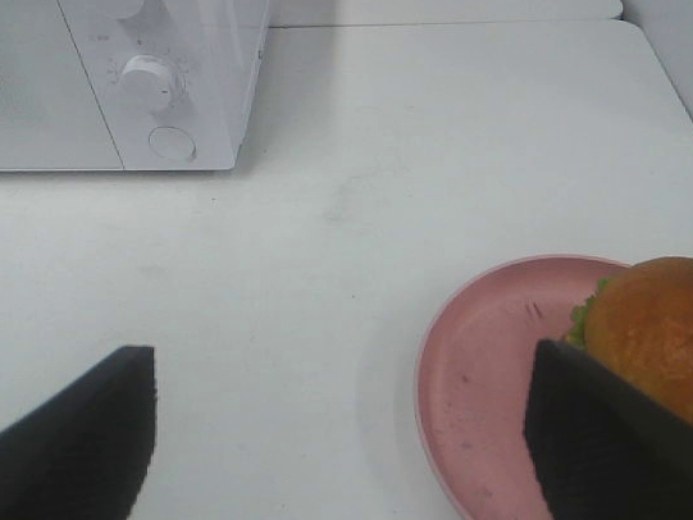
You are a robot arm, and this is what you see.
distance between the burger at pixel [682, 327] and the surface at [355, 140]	0.321 m.
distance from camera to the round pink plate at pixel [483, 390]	0.403 m.
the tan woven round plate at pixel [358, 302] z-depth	Not in frame.
